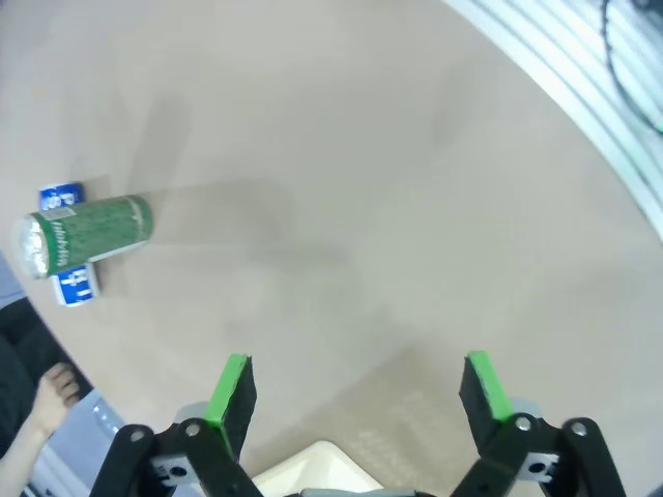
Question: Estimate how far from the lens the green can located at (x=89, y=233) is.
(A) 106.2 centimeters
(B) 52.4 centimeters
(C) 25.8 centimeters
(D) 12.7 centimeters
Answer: C

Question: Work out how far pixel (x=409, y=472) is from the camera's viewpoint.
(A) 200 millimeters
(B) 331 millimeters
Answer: B

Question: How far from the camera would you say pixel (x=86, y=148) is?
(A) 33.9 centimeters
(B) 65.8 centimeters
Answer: A

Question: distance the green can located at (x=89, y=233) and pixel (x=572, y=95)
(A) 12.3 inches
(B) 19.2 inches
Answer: B

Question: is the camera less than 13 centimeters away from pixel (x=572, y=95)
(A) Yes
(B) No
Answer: B

